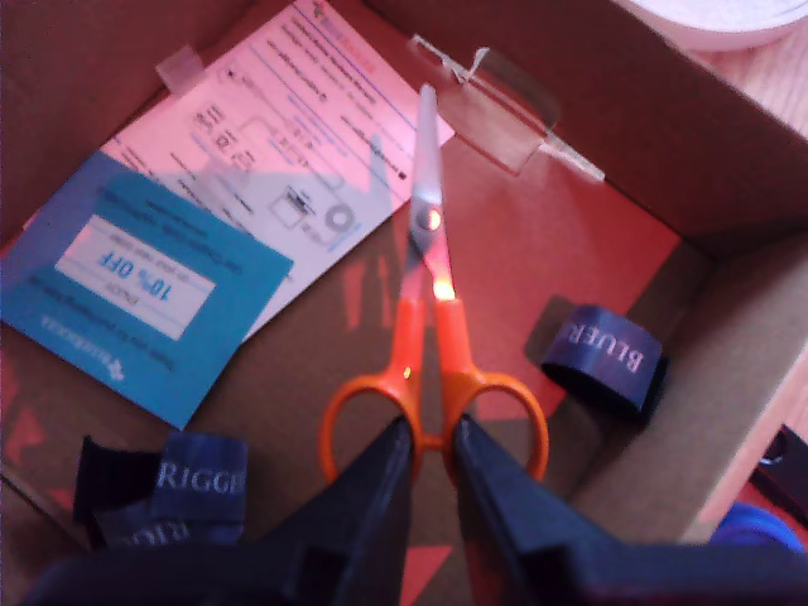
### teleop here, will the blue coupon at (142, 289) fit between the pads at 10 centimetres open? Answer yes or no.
yes

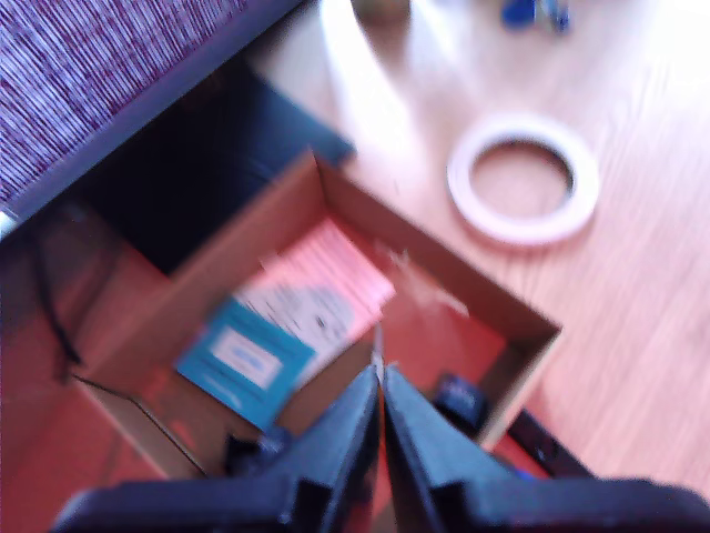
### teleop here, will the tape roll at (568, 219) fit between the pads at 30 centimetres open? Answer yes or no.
yes

